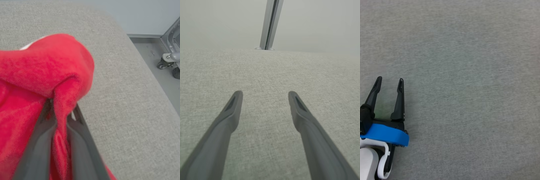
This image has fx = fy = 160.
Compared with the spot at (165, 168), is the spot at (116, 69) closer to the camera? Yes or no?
No.
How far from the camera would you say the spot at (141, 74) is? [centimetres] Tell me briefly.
The camera is 22.2 centimeters from the spot at (141, 74).
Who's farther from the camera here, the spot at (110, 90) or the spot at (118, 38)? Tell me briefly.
the spot at (118, 38)
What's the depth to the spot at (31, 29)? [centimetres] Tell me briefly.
It's roughly 19.4 centimeters from the lens.
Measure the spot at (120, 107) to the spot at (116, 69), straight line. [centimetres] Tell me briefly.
Looks like 5.3 centimeters.
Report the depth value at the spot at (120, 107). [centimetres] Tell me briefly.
Its depth is about 18.5 centimeters.
